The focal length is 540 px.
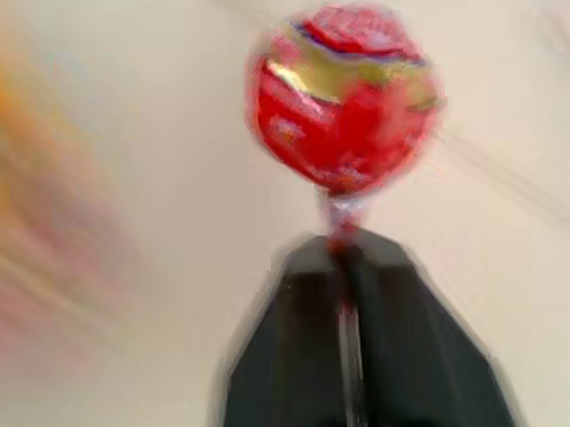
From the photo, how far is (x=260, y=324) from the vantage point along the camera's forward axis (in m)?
0.072

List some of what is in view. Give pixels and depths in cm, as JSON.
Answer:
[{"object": "red lollipop", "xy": [343, 98], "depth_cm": 8.2}]

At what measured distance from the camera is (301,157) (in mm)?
87

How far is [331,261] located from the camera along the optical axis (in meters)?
0.082

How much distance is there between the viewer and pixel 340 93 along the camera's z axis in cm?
8.2

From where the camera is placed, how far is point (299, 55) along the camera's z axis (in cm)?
8.5

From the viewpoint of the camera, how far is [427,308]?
72 mm
